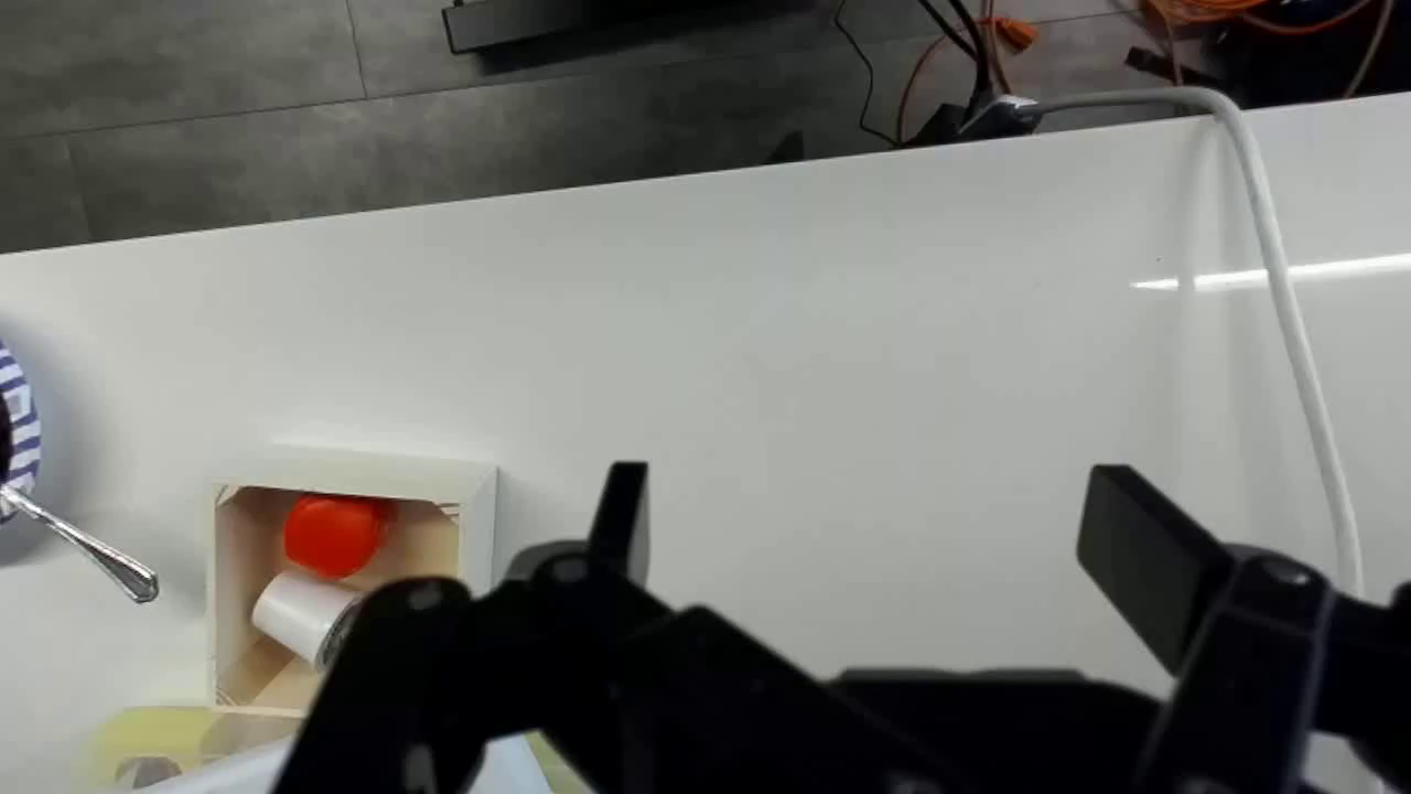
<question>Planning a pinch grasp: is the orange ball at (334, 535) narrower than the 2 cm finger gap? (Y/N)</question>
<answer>N</answer>
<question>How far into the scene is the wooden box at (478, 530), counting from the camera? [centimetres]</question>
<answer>about 43.6 cm</answer>
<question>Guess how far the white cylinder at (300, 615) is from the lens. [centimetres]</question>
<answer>about 44.3 cm</answer>
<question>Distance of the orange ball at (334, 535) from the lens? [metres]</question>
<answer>about 0.430 m</answer>
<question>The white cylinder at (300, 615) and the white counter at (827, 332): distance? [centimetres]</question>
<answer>about 33.1 cm</answer>
